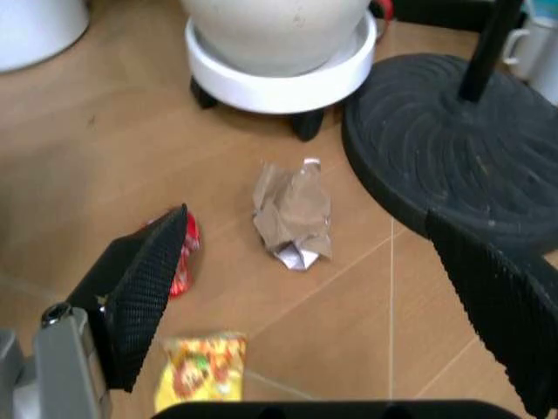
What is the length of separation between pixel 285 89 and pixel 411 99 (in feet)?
0.77

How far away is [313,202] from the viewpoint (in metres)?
0.40

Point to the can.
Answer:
(181, 258)

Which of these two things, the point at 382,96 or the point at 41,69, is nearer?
the point at 382,96

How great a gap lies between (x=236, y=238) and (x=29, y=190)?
390mm

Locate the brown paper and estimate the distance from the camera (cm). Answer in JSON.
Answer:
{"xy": [294, 214], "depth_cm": 39.0}

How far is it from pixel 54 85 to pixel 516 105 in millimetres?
993

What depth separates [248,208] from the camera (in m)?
0.47

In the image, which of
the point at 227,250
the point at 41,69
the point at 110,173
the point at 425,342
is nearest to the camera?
the point at 425,342

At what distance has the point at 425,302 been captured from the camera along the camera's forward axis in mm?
381

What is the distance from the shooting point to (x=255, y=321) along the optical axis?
37.2 centimetres

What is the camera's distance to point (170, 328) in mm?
368

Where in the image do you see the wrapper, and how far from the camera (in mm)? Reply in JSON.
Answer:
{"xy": [200, 371], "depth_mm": 317}

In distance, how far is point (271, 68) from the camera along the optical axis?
1.571ft

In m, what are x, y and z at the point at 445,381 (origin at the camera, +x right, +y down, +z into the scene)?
(0.200, 0.151, 0.331)

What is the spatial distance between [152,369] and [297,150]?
362 mm

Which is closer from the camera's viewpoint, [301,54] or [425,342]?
[425,342]

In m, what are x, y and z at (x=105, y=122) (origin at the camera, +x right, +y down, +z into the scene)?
(-0.366, -0.143, 0.602)

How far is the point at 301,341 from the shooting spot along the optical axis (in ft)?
1.17

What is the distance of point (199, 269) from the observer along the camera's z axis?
1.355 ft
